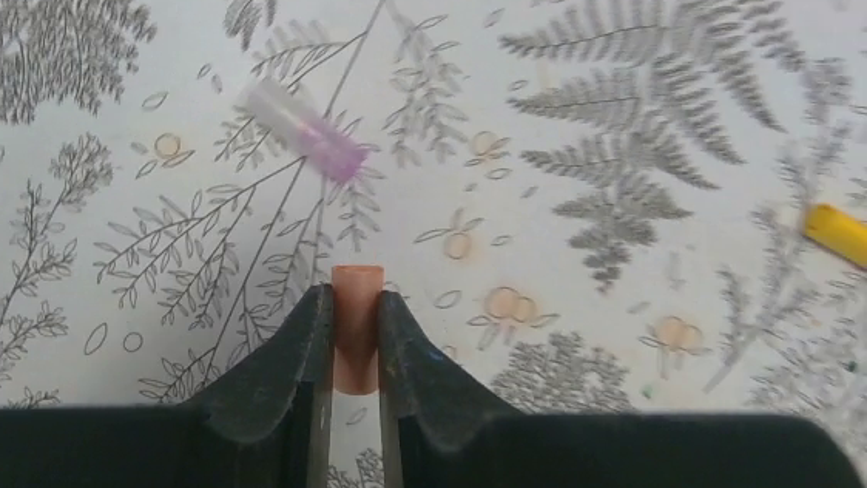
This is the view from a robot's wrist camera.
From the camera, how far is the purple-ended cap at (304, 132) in centimetres? A rough figure will do. Digits only.
19
distance the purple-ended cap at (304, 132) and the short orange-pink pen cap at (355, 281)
(in centimetres) A rough figure will do. Digits only.
7
How long does the purple-ended cap at (304, 132) measure from end to end in centimetres? A rough figure will do. Digits only.
4
narrower than 3 cm, the purple-ended cap at (304, 132)? Write 1 for yes and 0 for no.
1
